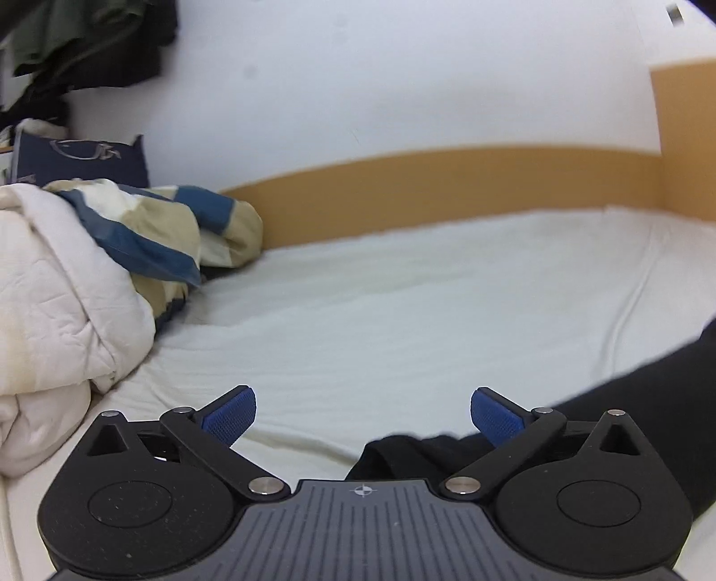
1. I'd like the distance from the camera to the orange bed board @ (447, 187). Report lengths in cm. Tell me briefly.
87.4 cm.
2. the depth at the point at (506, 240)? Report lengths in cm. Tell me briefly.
Roughly 70.9 cm.
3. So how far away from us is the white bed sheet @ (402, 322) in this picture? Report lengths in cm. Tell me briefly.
Somewhere near 45.5 cm.
